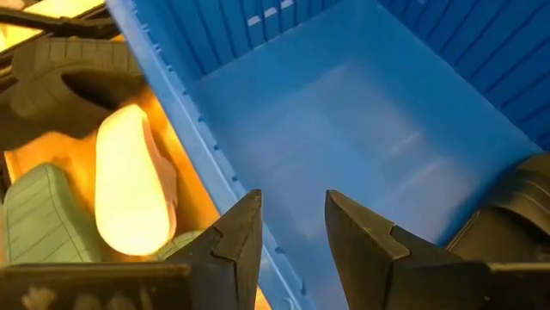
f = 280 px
**Need the vertical delta between the gripper's pointing axis and the dark slide at pixel (520, 202) in end-effector coordinates. [inches]**
4.4 in down

**Must the jaws be moved left so they line up with the dark slide at pixel (520, 202)? Reply YES or NO.**
NO

**How far forward is the dark slide at pixel (520, 202), measured from the fingertips along where the gripper points (inches)?**
7.3 in

